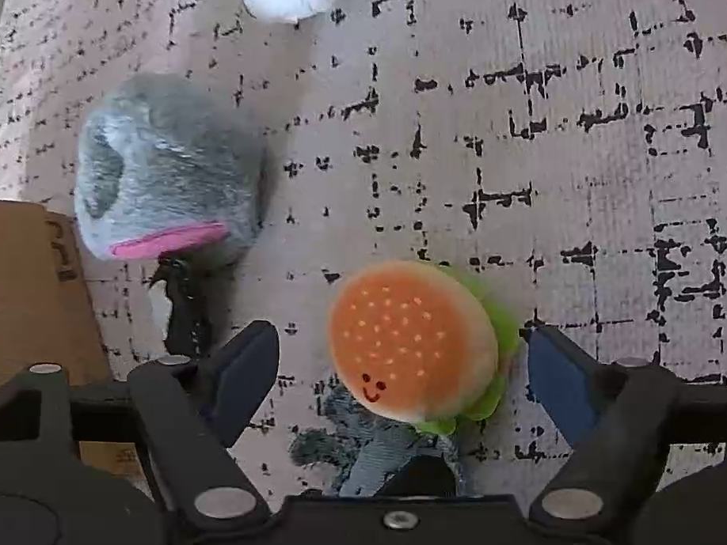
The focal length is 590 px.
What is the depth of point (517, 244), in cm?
18.5
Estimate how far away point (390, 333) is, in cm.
16.8
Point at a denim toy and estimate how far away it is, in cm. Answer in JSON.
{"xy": [376, 449], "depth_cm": 18.6}
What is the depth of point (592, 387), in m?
0.091
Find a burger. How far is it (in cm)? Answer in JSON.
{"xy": [416, 342], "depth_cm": 16.4}
